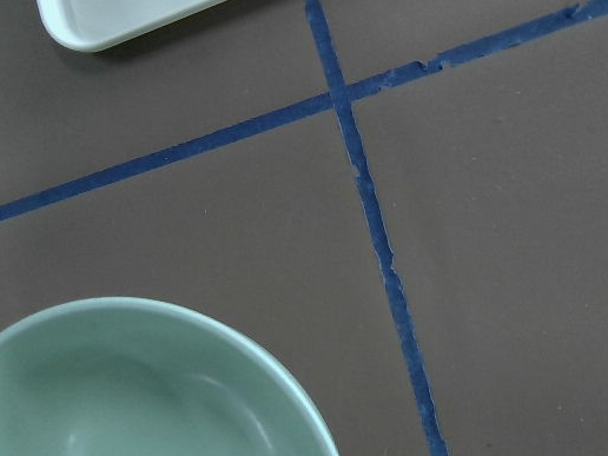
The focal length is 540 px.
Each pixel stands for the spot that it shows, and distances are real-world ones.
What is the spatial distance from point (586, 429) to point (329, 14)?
27.3cm

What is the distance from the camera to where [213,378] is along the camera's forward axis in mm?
193

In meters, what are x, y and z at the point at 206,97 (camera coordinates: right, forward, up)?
(-0.060, 0.339, 0.081)

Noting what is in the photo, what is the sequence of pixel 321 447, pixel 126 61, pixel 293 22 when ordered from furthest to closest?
pixel 126 61 > pixel 293 22 > pixel 321 447

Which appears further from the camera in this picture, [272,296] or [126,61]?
[126,61]

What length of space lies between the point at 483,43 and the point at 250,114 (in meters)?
0.139

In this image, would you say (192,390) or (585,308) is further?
(585,308)

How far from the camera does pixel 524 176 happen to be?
29.9cm

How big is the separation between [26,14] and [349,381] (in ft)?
1.046

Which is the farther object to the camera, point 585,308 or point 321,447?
point 585,308

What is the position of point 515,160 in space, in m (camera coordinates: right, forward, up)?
(0.116, 0.300, 0.037)

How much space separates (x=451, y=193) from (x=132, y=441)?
208 mm

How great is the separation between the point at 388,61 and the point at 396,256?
11.2 centimetres

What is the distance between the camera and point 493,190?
302 mm

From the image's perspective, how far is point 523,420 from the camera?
29.6cm

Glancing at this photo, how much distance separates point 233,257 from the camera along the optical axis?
33.5 centimetres

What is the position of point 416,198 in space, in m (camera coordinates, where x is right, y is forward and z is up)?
(0.064, 0.311, 0.017)

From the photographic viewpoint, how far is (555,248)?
29.5 centimetres

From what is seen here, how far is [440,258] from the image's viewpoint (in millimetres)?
308

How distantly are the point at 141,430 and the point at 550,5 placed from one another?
29.0 cm

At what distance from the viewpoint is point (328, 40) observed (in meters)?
0.323

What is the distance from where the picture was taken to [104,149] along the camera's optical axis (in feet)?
1.163

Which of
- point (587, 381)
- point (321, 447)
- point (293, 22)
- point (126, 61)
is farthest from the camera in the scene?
point (126, 61)
